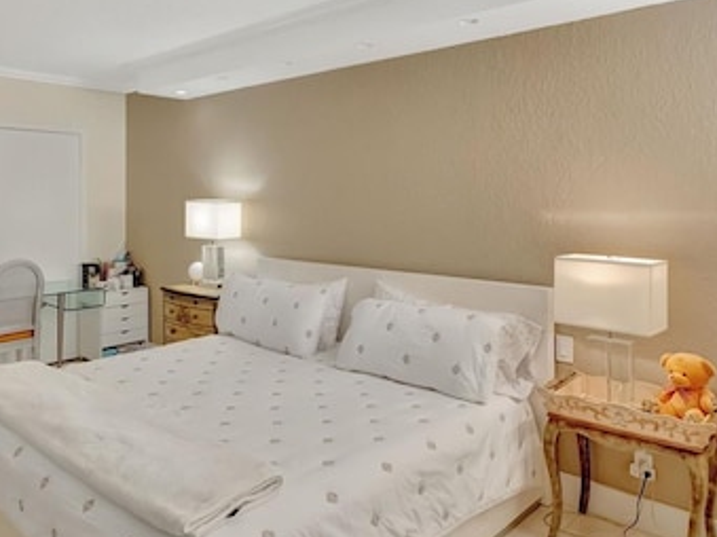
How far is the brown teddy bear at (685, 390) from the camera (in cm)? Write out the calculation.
Opposite edges: (685, 352), (685, 419)
Actual size ≈ 25.9 cm
Size in the image = 419 - 352 = 67 px
Focal length ≈ 610 px
Depth = focal length * actual size / size in the image = 610 * 25.9 / 67 = 235.8 cm
